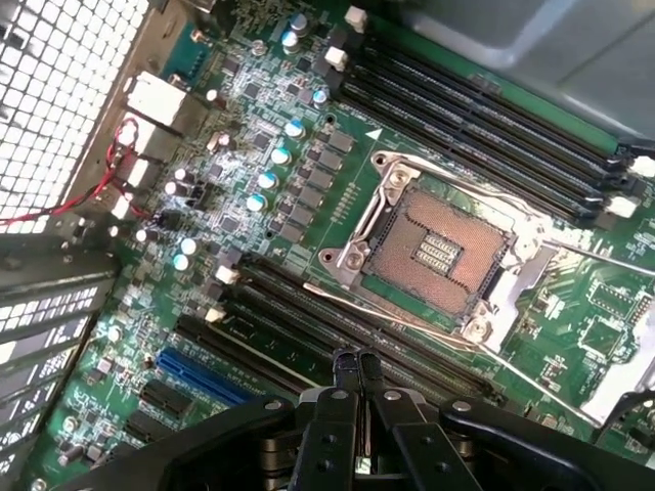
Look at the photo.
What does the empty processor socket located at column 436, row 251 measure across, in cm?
5.8 centimeters

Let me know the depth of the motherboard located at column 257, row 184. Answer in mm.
208 millimeters

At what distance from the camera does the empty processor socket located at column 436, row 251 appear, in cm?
20.2 centimeters

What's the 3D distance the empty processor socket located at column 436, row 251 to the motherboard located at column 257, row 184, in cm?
9.7 centimeters

